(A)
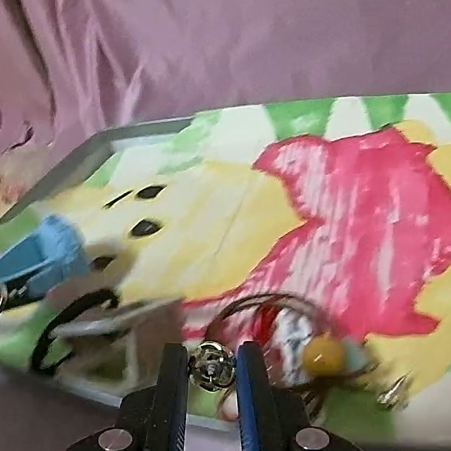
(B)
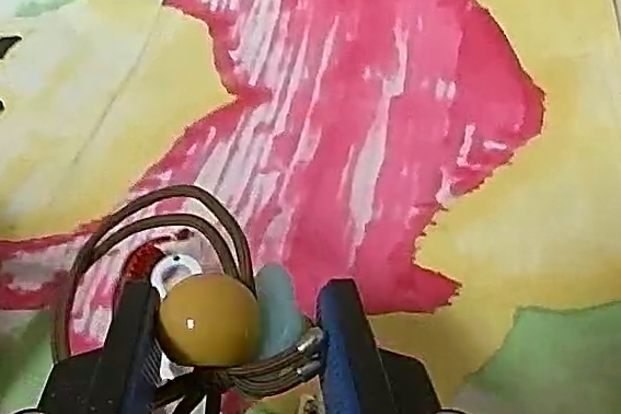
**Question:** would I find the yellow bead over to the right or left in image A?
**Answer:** Right.

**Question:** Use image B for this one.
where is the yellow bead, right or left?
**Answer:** Left.

